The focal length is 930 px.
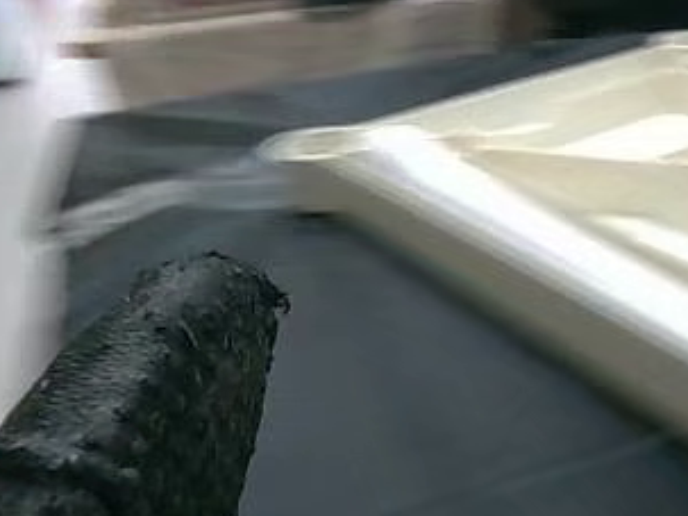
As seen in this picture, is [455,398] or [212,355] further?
[455,398]

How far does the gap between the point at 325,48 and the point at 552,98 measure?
1.839 feet

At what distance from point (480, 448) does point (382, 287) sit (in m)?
0.13

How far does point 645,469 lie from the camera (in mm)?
308

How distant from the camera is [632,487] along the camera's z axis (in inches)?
11.86

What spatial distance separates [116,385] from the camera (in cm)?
7.3

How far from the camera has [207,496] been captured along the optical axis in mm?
81

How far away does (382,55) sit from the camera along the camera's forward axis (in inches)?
43.91

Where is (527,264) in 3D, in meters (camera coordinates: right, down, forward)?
(0.081, 0.004, 0.398)

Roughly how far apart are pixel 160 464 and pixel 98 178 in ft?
1.95

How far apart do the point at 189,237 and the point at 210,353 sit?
46.1cm

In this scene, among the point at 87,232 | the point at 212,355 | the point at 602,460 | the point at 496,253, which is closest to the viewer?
the point at 212,355

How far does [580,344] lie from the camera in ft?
1.23

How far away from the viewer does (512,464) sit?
0.32m

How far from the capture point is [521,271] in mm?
403

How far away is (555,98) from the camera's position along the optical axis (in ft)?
1.91

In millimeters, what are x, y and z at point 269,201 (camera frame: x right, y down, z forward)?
(-43, -34, 570)

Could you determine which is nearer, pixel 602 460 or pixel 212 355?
pixel 212 355

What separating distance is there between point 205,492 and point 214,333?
0.01 metres

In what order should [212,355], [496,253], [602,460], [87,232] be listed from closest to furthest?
1. [212,355]
2. [602,460]
3. [496,253]
4. [87,232]

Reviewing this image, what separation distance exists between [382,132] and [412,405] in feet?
0.70

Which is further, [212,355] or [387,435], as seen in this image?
[387,435]

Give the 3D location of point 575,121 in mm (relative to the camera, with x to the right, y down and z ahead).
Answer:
(148, -86, 572)
